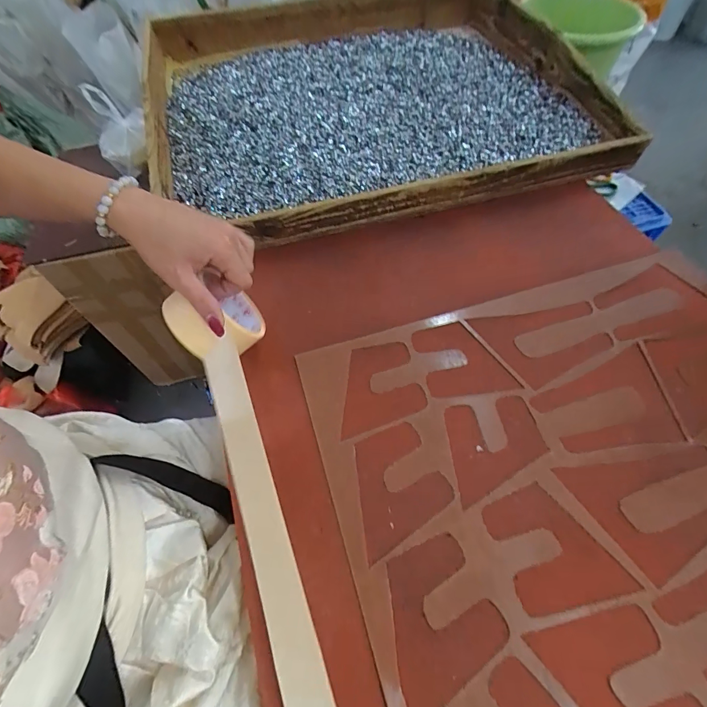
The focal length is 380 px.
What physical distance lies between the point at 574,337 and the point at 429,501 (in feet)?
0.832

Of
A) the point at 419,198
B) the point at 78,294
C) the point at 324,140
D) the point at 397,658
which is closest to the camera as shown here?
the point at 397,658

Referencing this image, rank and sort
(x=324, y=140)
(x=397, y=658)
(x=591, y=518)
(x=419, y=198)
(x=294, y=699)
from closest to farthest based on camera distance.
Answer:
(x=294, y=699) → (x=397, y=658) → (x=591, y=518) → (x=419, y=198) → (x=324, y=140)

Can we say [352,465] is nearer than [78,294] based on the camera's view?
Yes

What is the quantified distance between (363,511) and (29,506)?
0.241 m

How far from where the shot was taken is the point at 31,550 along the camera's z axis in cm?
23.0

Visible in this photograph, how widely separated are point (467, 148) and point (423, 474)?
0.508 metres

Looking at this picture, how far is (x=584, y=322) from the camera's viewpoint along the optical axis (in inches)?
17.42

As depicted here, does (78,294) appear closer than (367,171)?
No

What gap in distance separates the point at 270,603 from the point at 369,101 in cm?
73.7

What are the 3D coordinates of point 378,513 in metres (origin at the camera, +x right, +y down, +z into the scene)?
(0.023, 0.145, 0.345)

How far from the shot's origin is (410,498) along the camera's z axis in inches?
13.90

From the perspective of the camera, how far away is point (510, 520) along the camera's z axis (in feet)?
1.112

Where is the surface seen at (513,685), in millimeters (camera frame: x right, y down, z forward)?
(118, 244, 284)

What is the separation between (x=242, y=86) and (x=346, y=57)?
22.8 cm

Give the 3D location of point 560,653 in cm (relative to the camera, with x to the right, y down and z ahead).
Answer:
(15.7, 22.7, 29.1)

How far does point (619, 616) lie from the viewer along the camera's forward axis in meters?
0.301

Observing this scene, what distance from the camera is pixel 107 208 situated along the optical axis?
309 mm

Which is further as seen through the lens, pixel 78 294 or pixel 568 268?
pixel 78 294

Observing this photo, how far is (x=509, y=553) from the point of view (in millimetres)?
327

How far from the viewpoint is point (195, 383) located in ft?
3.873

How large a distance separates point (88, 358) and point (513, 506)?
1.099 m

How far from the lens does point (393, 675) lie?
0.947 ft
